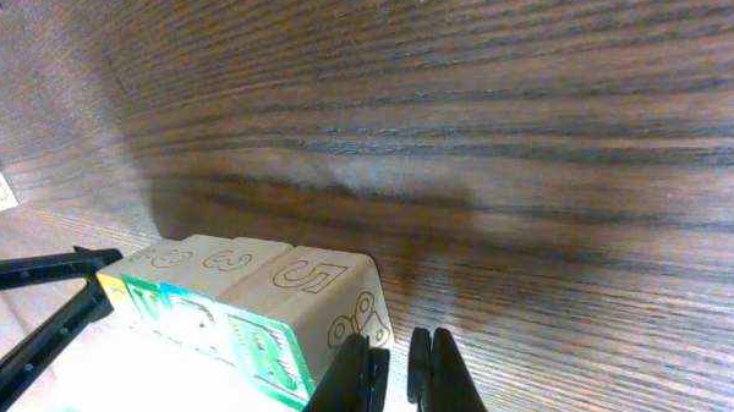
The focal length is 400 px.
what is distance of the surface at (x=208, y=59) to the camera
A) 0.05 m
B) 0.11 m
B
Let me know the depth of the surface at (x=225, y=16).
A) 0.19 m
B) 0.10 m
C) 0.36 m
B
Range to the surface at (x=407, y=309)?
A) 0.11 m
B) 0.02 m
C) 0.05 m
A
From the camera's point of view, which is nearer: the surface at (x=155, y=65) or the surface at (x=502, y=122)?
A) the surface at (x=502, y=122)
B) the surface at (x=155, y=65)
A
